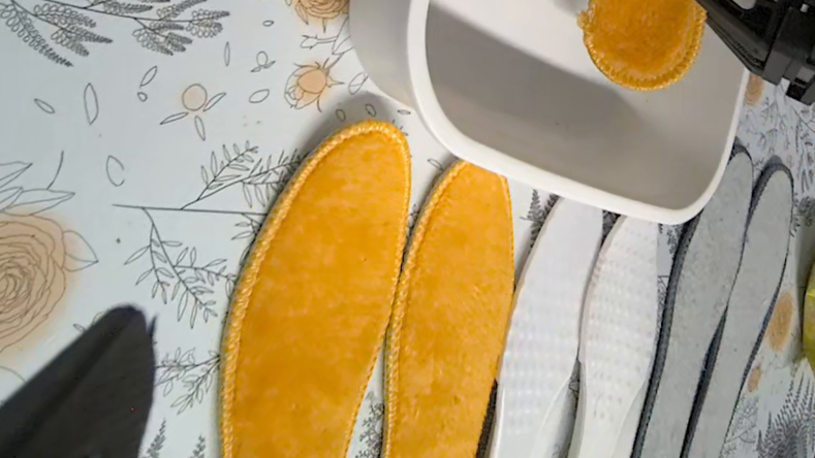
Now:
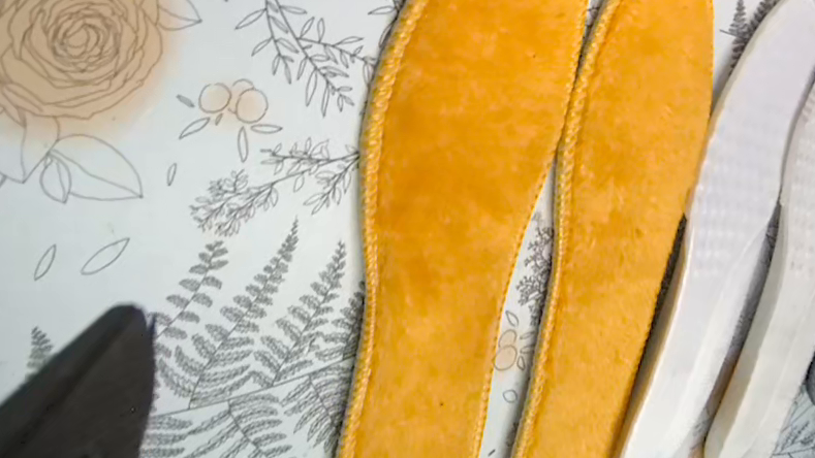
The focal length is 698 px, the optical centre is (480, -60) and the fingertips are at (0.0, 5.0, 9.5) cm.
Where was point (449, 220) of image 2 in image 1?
[294, 407]
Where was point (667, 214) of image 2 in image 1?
[481, 380]
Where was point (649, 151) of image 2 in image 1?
[462, 327]
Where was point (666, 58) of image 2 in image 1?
[474, 247]
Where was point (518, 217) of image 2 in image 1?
[353, 397]
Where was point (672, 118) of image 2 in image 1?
[481, 296]
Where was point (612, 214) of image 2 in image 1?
[433, 385]
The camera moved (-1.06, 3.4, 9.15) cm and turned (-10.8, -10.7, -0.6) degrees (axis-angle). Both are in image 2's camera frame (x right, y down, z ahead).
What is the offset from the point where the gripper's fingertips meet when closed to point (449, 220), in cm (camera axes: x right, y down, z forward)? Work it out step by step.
In image 1: (294, 407)
Lens distortion: small, but non-square pixels can throw off triangulation
Depth by eye ≈ 23.3 cm
Right of the camera ≈ -1.0 cm
Down from the camera ≈ 8.8 cm
From the fingertips = (right, down, depth) − fingertips = (-1.0, 8.8, 23.3) − (0.0, 5.0, 9.5) = (-1.0, 3.8, 13.8) cm
Between the fingers? no
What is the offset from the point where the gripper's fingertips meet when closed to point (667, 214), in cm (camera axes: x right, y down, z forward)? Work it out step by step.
In image 1: (481, 380)
Lens distortion: small
Without the rotation = (481, 380) rotated by (10.8, 10.7, 0.6) degrees = (603, 220)
Shift in x = 603 − 667 = -64 px
Pixels from centre = 603 − 480 = 123 px
Depth = (focal length × move right − pixels from centre × move ahead) ÷ shift = (698 × (-1.06) − 123 × 9.15) ÷ (-64) = (-739.88 − 1125.45) ÷ (-64) = -1865.33 ÷ (-64) = 29.1 cm
Right of the camera ≈ 7.8 cm
Down from the camera ≈ 10.7 cm
From the fingertips = (right, down, depth) − fingertips = (7.8, 10.7, 29.1) − (0.0, 5.0, 9.5) = (7.8, 5.7, 19.6) cm
Between the fingers? no
